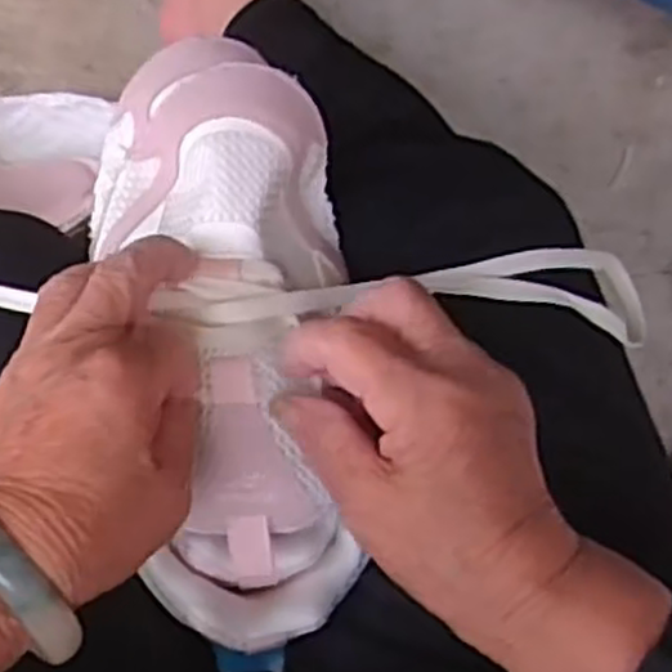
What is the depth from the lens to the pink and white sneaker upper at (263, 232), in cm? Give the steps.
Opposite edges: (186, 42), (278, 648)
Real size across the view: about 24.1 cm
Size in the image = sqrt((278 - 186)^2 + (648 - 42)^2) = 613 px
Focal length: about 980 px
Distance = focal length * real size / size in the image = 980 * 24.1 / 613 = 38.5 cm
